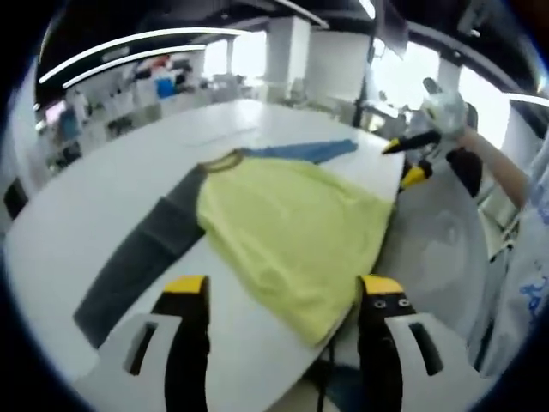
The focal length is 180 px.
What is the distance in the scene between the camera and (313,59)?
372.6 centimetres

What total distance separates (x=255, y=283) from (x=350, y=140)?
0.66 meters

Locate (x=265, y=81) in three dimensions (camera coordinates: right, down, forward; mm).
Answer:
(-427, -3153, 4068)

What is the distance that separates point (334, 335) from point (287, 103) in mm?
4112

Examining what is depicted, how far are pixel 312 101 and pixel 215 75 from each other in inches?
115.64

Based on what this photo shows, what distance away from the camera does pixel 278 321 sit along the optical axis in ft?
0.63

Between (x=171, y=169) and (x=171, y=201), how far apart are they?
0.476 ft

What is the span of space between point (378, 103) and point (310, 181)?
964 millimetres

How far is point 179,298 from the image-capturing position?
0.07 metres

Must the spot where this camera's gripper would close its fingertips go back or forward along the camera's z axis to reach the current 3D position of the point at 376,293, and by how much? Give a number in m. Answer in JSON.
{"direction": "back", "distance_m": 0.041}

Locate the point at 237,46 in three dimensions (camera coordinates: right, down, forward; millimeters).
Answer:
(-1326, -4585, 3882)

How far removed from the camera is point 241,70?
14.029 feet

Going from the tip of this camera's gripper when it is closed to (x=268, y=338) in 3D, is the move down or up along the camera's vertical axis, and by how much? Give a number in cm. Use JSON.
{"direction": "down", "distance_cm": 11.3}

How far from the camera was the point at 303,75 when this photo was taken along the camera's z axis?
384.6cm

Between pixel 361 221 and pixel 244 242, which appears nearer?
pixel 244 242

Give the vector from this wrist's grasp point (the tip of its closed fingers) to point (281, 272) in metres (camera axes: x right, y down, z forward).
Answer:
(0.003, 0.047, 0.111)

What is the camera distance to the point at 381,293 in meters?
0.08

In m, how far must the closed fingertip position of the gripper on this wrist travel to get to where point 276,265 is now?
0.12

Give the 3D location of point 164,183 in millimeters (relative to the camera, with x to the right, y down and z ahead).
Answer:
(-286, -43, 378)

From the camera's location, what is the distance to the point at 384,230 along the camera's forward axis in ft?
1.05

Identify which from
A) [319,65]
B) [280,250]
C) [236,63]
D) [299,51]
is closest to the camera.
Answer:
[280,250]

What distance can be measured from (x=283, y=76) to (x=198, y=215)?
4564 mm

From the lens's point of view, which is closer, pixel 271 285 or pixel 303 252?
pixel 271 285

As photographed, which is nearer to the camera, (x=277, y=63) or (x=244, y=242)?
(x=244, y=242)

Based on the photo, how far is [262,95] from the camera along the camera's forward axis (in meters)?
2.71

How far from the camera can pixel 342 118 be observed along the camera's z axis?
2.26 metres

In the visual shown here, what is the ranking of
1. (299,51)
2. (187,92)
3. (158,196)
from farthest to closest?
(299,51) > (187,92) > (158,196)
